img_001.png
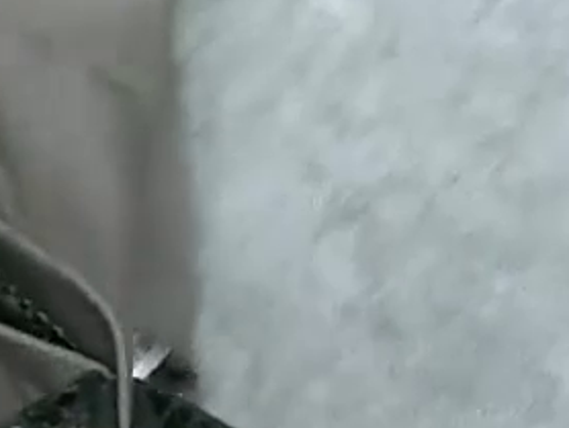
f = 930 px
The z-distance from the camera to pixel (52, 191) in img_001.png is 18.8 cm.
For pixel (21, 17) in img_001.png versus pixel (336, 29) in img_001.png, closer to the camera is pixel (21, 17) in img_001.png.
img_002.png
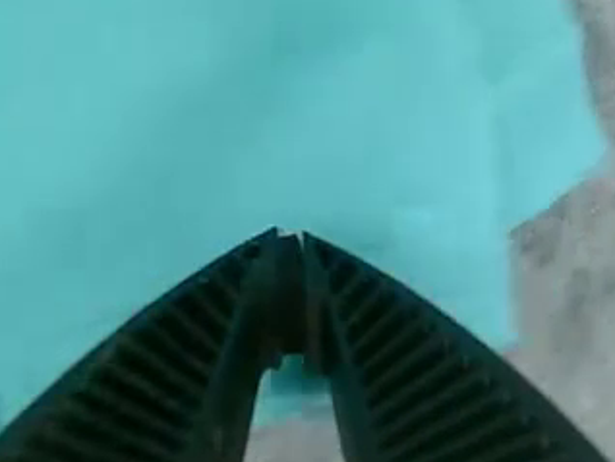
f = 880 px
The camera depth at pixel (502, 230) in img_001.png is 26.8 cm.
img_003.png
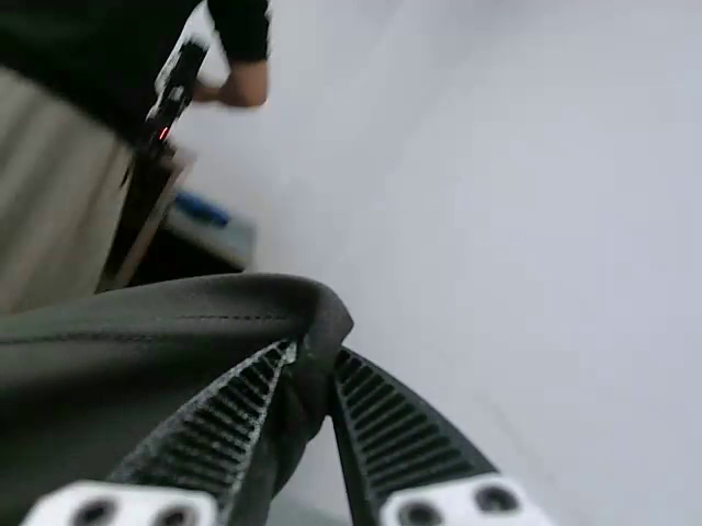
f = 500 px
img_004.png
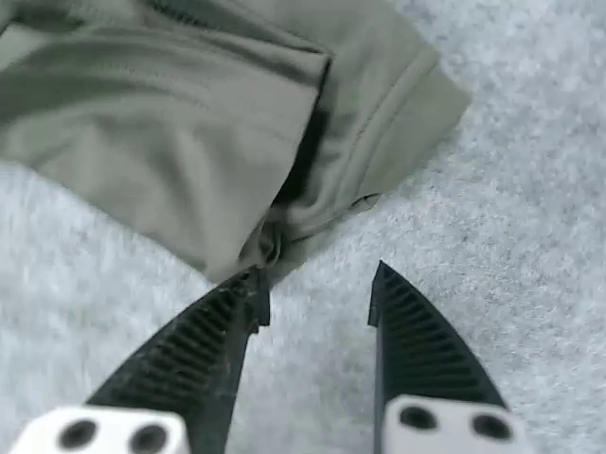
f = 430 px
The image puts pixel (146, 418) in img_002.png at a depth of 9.7 cm.
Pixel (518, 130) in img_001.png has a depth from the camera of 26.9 cm.
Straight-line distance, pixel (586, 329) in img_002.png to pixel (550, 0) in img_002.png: 7.1 cm.
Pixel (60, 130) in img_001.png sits 19.0 cm from the camera.
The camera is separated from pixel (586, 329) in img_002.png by 18.2 cm.
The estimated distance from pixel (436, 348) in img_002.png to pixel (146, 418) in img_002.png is 3.5 cm.
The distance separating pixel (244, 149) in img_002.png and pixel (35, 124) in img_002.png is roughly 3.6 cm.
